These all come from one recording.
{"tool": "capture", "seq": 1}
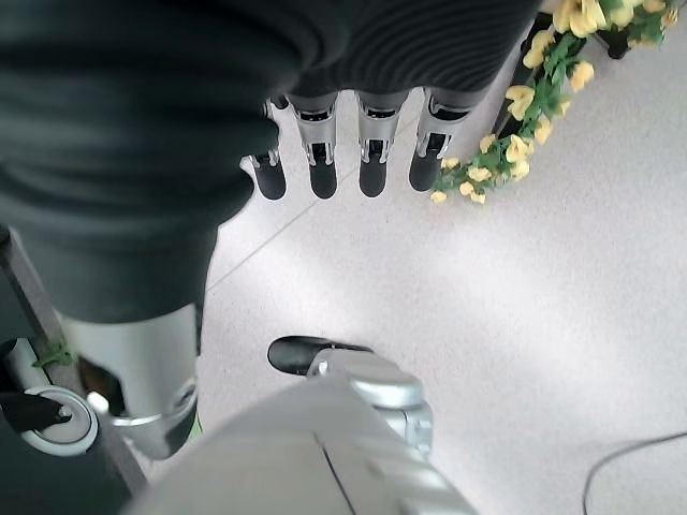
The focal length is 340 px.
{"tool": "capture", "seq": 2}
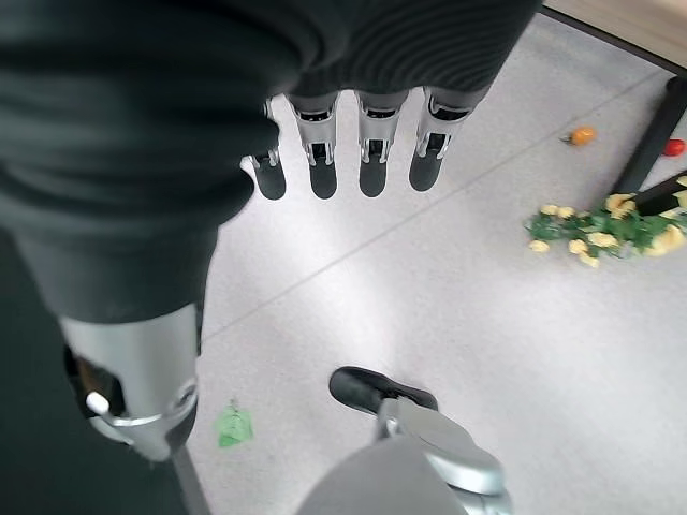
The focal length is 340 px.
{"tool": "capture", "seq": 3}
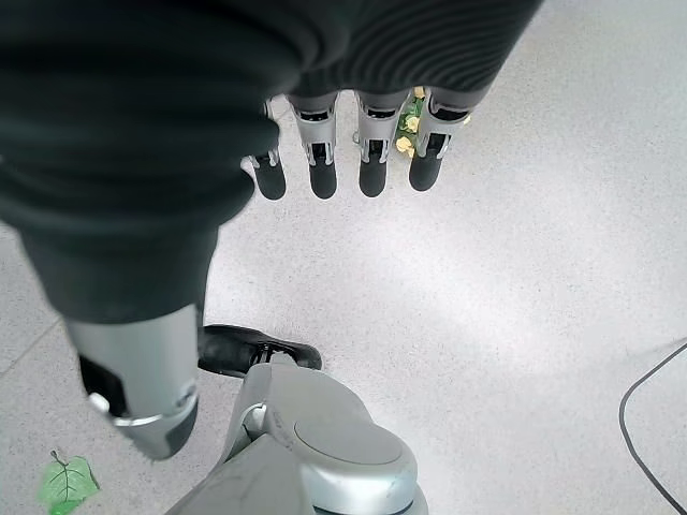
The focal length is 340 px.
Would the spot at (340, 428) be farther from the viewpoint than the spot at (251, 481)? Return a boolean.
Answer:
True
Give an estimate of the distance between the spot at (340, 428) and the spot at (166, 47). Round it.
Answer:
22cm
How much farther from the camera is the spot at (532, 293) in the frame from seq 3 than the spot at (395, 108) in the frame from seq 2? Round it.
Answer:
42cm
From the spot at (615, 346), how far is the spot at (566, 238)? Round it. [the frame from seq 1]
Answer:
19cm
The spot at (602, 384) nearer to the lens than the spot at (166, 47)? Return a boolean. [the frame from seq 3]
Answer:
False
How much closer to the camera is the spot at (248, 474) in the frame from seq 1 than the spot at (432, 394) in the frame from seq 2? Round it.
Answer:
40cm
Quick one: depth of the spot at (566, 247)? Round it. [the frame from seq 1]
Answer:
60cm
